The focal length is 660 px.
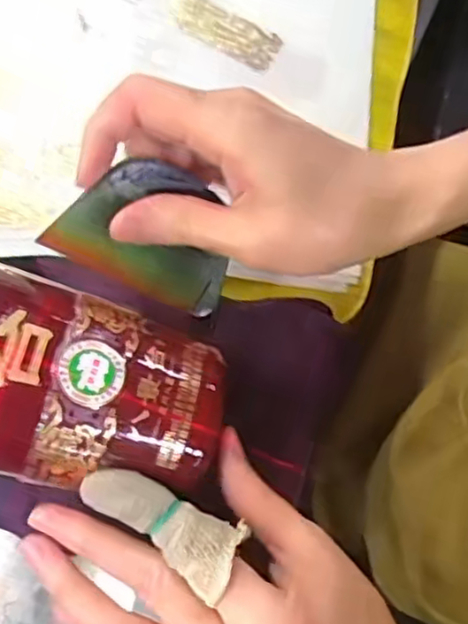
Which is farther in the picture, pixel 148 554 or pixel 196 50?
pixel 196 50

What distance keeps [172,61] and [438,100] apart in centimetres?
56.3

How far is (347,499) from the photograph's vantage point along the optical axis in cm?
44.8

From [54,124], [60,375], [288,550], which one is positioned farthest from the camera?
[54,124]

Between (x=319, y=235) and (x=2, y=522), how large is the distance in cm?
21.3

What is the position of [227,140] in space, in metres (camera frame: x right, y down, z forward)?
(-0.003, -0.066, 0.258)

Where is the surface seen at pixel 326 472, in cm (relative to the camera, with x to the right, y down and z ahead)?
(6.3, 11.1, 46.2)

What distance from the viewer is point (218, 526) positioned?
25.4 centimetres

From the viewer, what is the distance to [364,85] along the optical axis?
0.395m

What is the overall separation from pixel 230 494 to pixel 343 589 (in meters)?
0.059

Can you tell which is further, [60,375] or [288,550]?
[288,550]

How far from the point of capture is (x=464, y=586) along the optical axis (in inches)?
14.35

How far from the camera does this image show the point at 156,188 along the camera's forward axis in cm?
28.3

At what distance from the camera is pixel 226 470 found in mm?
280

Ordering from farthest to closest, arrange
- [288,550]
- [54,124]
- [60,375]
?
[54,124], [288,550], [60,375]

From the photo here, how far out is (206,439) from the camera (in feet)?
0.917

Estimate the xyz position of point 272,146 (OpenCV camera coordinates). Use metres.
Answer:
(0.015, -0.065, 0.262)

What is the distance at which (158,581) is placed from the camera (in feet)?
0.818

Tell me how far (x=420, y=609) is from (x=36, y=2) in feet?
1.357

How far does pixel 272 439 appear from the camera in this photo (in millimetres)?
323

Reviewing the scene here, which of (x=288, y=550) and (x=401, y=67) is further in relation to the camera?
(x=401, y=67)

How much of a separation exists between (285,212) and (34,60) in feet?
0.701

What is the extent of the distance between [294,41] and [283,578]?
0.294 metres
